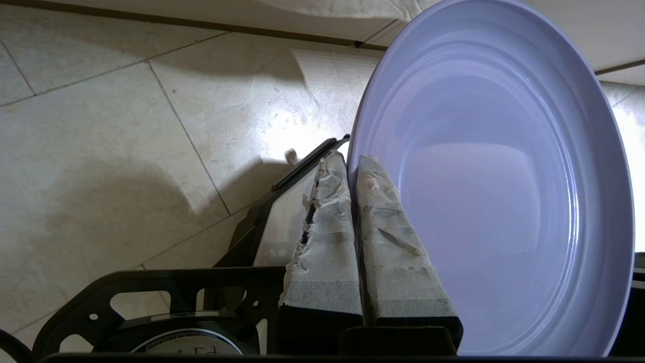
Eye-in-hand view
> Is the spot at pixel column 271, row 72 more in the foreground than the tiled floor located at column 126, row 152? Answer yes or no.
No
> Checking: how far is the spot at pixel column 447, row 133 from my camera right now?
About 16.6cm from the camera.
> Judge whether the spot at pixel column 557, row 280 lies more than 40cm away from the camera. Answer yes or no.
No
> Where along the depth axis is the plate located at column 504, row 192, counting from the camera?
Around 18.0cm.
